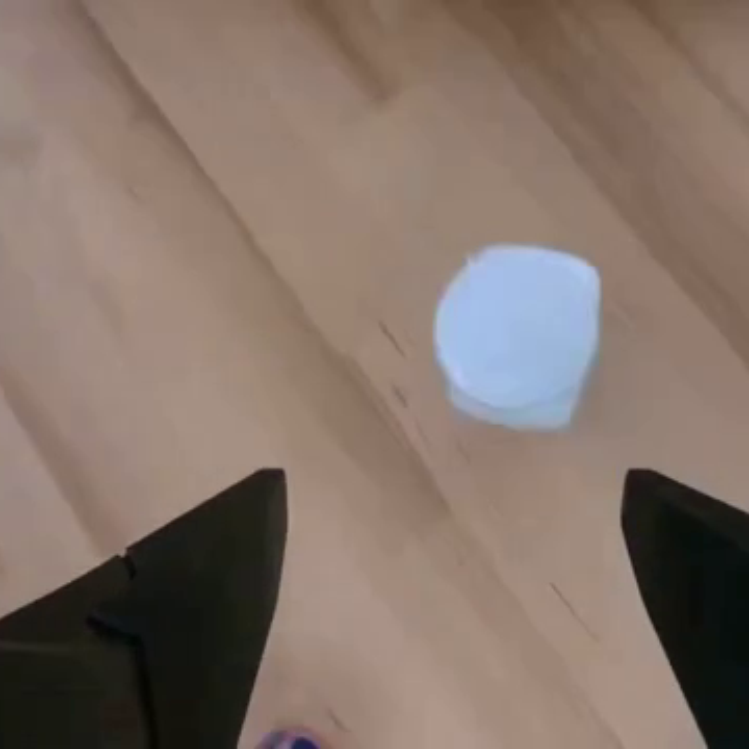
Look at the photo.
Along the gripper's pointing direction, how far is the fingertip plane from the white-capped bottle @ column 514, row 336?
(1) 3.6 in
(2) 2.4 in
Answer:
2
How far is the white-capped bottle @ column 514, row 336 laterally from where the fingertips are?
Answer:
Right by 0.7 in
